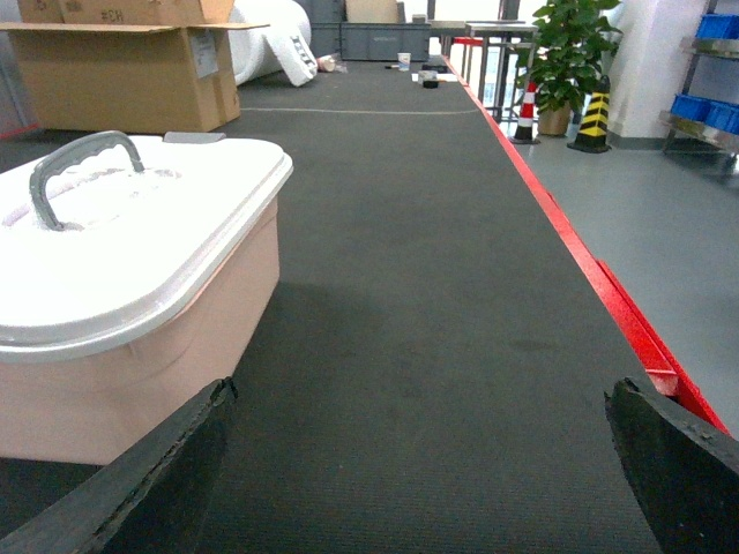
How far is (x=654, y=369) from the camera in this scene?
438mm

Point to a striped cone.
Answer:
(597,113)

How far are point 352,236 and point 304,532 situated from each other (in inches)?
17.74

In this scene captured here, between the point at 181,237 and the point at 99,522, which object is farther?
the point at 181,237

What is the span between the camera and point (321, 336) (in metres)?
0.470

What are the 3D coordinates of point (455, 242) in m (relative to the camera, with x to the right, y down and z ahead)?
(0.112, -0.063, 0.669)

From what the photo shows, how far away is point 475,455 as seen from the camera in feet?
1.146

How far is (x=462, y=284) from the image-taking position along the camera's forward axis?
56.4cm

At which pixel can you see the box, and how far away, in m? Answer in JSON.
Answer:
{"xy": [128, 335], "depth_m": 0.233}

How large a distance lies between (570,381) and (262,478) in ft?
0.901

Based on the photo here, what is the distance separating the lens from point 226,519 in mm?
310

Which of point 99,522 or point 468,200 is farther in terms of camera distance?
point 468,200

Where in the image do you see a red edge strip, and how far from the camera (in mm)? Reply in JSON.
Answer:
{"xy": [601, 290], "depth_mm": 557}

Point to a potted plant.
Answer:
(568, 49)

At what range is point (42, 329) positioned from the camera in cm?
22.1

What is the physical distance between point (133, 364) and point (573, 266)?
1.747 feet

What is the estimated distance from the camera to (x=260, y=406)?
1.274ft

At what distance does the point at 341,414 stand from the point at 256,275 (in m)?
0.160

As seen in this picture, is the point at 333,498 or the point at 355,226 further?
the point at 355,226

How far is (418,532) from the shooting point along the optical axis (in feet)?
0.990

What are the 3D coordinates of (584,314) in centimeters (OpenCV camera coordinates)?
(22.8, 3.1, 50.9)
